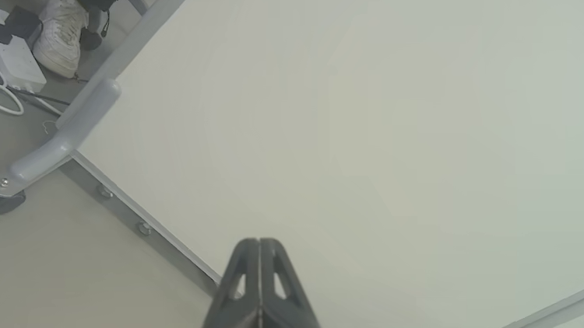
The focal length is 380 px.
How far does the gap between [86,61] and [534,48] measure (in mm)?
1103

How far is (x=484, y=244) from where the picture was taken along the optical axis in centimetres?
80.4

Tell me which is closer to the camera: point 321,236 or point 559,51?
point 559,51

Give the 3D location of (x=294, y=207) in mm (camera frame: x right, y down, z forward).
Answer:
(6, 90, 780)

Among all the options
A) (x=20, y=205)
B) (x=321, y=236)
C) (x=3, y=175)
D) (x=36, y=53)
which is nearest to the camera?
(x=3, y=175)

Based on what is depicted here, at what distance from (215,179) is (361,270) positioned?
1.256 ft

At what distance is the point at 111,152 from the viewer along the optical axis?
74.6 cm

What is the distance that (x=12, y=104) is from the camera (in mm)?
802

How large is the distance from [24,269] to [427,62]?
75.1cm

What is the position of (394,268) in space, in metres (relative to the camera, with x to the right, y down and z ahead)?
(0.228, 0.233, 0.835)

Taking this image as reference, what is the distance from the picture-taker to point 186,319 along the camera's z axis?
2.603 feet

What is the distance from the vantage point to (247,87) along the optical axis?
2.264ft

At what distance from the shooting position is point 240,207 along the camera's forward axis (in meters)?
0.784

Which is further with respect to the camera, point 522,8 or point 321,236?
point 321,236

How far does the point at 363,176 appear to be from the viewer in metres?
0.751

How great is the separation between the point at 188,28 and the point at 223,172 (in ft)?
0.866

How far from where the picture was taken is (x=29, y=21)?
93.3 centimetres

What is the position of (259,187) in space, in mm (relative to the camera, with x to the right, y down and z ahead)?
(-65, 49, 765)

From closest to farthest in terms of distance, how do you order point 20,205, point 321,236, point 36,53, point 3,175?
point 3,175, point 20,205, point 321,236, point 36,53

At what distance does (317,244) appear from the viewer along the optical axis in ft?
2.672

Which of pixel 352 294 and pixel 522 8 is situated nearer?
pixel 522 8

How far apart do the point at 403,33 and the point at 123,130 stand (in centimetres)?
52.7

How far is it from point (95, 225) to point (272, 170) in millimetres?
393
